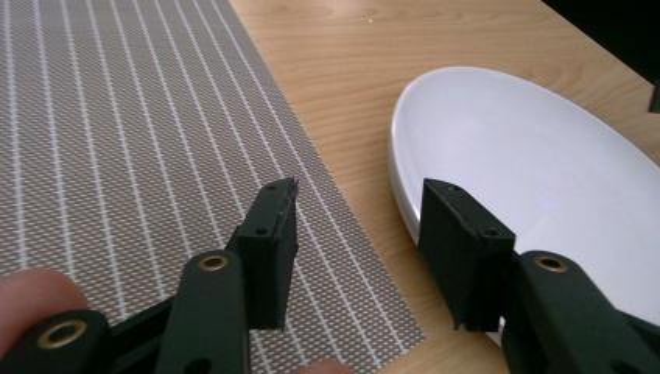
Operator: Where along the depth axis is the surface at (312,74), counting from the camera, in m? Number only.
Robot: 0.225
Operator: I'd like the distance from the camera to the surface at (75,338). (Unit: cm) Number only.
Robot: 5.0
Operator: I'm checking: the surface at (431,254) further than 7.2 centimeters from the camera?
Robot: yep
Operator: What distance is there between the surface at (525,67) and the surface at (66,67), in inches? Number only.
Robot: 14.6
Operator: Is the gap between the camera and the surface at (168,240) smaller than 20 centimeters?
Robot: yep
